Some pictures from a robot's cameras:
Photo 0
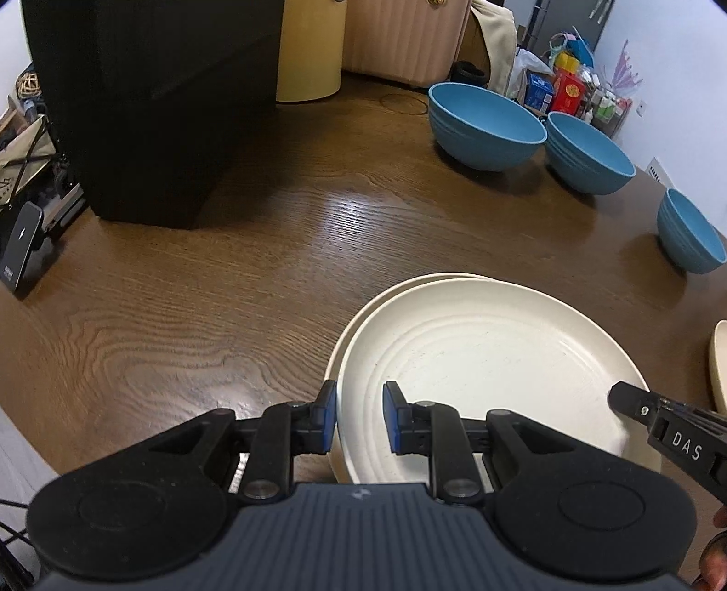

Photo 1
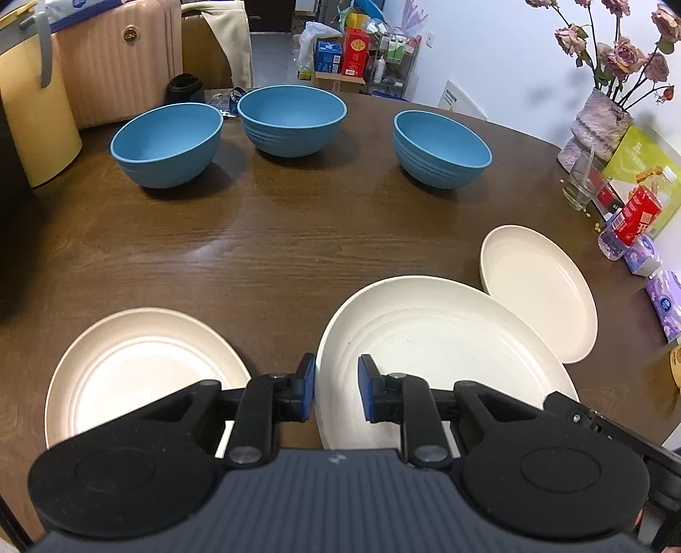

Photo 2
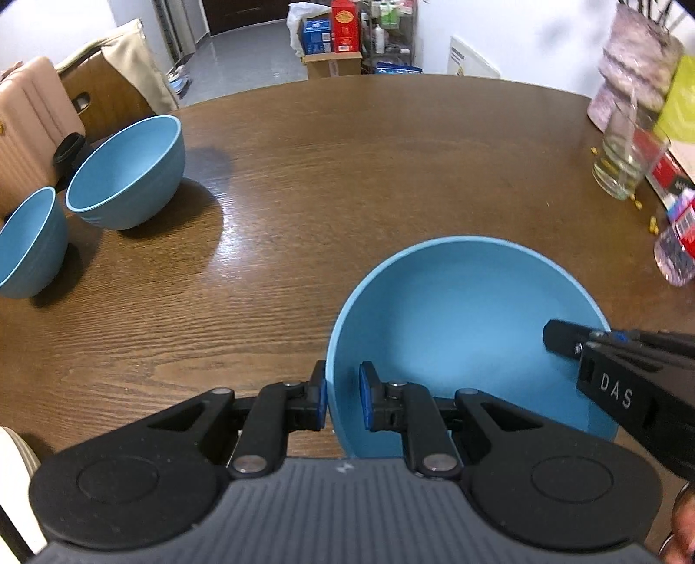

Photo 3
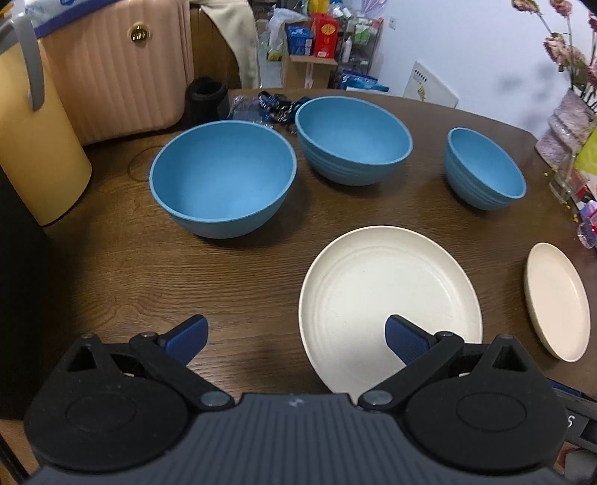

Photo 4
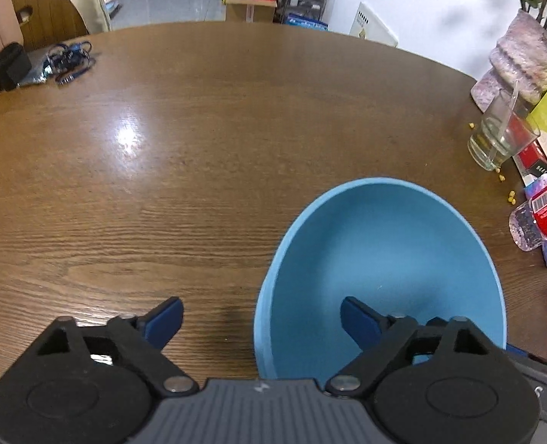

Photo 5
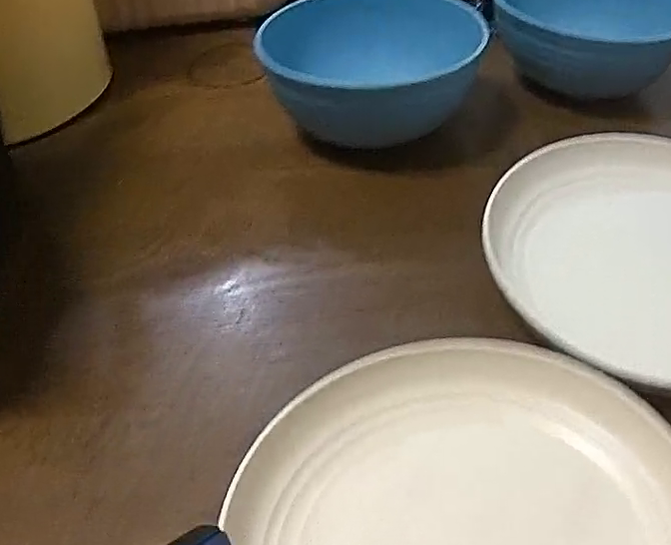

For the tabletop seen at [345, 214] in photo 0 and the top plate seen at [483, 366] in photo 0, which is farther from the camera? the tabletop
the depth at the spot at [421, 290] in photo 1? 200 millimeters
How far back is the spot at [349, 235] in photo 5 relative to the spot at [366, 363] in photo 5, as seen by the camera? 101 millimeters
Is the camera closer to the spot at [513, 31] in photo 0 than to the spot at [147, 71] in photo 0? no
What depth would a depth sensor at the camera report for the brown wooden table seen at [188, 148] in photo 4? 263 millimeters
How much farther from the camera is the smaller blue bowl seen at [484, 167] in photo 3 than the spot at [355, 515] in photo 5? 92 millimeters
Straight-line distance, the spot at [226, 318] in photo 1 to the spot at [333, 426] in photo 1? 168 millimeters
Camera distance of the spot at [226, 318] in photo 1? 271 millimeters
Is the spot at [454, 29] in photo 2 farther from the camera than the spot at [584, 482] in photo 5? yes
